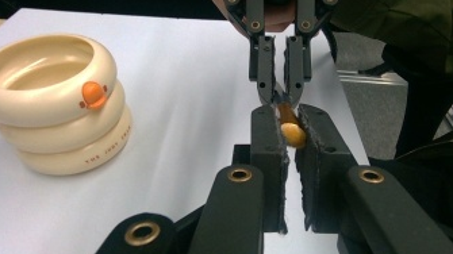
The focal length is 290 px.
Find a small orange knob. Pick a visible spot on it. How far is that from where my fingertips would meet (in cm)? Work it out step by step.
Where the fingertips would meet: at (286, 130), depth ≈ 11.4 cm
Small orange knob: at (92, 89), depth ≈ 22.8 cm
Forward = object depth - fingertip depth = 22.8 - 11.4 = 11.4 cm
Right of the fingertips ≈ -14.1 cm
Down from the fingertips ≈ -2.4 cm
Total distance = √(forward² + right² + down²) = √(11.4² + (-14.1)² + (-2.4)²) = 18.3 cm
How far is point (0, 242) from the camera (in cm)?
22.8
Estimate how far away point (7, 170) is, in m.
0.27
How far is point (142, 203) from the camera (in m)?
0.26
